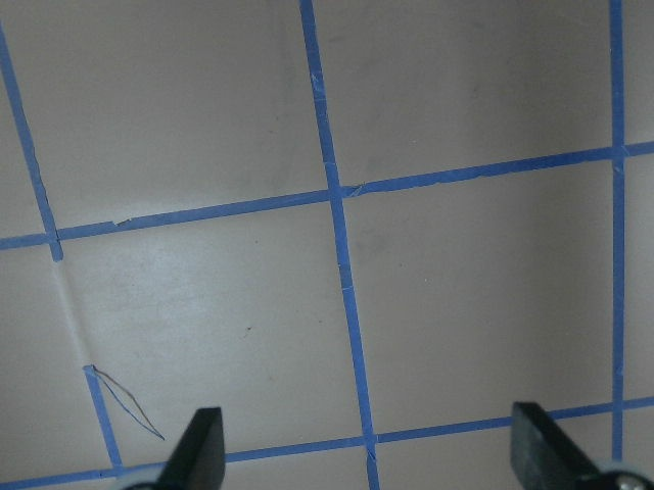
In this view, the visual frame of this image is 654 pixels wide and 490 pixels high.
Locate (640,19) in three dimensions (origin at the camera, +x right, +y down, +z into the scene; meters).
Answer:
(0.245, -0.178, 0.372)

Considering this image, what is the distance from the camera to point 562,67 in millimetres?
380

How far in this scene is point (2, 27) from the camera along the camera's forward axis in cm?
37.1

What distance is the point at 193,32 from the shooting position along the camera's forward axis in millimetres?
373

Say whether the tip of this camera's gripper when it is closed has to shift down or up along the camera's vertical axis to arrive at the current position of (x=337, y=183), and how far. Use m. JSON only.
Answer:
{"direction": "up", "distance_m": 0.110}

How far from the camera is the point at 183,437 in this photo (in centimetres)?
12.7

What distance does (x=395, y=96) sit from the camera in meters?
0.384

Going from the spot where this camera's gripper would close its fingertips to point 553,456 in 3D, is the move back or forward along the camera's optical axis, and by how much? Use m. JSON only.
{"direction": "back", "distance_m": 0.043}

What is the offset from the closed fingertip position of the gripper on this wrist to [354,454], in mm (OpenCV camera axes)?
(12, 146, 301)

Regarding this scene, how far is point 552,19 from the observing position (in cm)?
37.2

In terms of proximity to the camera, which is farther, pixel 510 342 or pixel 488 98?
pixel 510 342

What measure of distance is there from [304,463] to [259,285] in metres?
0.187

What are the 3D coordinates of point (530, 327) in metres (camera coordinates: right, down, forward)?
(0.183, 0.075, 0.431)

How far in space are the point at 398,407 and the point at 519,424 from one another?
328 mm

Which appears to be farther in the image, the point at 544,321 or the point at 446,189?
the point at 544,321

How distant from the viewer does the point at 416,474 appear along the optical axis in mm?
467

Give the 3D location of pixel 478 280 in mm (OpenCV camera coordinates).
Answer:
(132, 31, 421)

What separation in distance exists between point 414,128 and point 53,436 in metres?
0.442

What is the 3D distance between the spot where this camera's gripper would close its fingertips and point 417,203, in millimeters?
269

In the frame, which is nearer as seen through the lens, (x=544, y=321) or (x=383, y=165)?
(x=383, y=165)

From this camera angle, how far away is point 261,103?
385 millimetres

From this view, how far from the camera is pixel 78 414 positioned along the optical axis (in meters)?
0.450

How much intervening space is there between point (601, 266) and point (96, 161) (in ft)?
1.455

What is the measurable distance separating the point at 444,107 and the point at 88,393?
0.410m

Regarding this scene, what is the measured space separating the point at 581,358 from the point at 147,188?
16.45 inches
